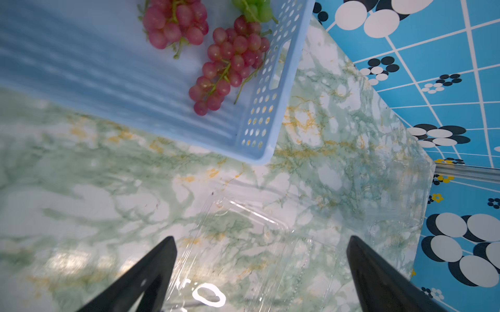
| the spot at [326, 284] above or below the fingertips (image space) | Below. |
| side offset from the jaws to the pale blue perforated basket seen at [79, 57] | Left by 7.3 inches. |
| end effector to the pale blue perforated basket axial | 5.4 inches. |
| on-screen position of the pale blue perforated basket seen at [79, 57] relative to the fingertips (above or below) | Above. |
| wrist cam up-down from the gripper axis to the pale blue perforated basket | Up by 3.3 inches. |
